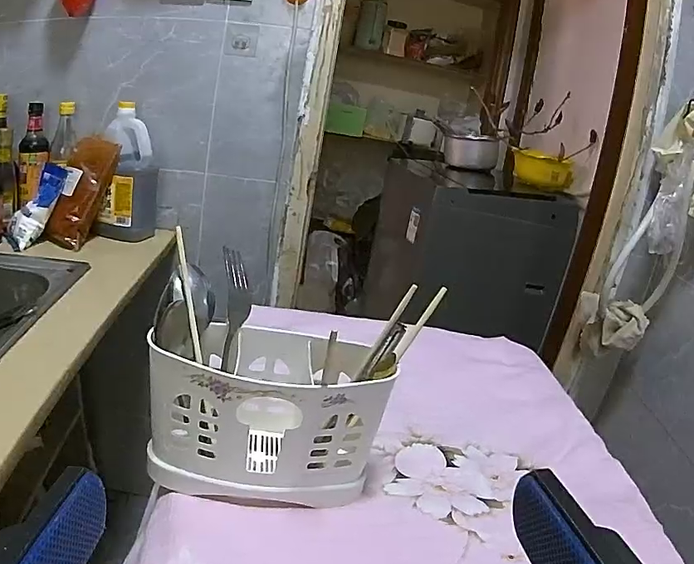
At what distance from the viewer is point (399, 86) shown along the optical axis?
2.18 meters

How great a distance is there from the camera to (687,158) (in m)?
0.84

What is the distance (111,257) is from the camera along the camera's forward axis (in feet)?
2.60

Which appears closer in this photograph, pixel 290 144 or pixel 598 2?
pixel 290 144

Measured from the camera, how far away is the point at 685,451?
84.4 cm

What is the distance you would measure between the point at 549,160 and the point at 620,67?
48.0cm

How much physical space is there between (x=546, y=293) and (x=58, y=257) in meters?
1.35

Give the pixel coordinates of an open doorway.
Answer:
[468,84]

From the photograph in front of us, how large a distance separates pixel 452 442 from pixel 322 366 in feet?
0.62

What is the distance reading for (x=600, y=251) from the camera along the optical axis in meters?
1.09

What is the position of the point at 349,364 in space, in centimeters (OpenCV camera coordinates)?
(0.3, 6.7, 41.3)

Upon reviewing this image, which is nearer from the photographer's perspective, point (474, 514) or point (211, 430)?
point (211, 430)

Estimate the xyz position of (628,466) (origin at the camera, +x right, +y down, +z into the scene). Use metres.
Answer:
(0.669, 0.413, 1.014)

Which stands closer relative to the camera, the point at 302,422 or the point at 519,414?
the point at 302,422

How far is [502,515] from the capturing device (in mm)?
408

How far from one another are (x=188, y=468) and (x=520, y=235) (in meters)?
1.27

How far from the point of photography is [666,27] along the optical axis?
0.87 m

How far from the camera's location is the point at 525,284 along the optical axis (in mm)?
1499

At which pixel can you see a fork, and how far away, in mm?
(236,283), 393 mm

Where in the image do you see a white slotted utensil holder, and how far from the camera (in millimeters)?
(269, 415), 348 millimeters
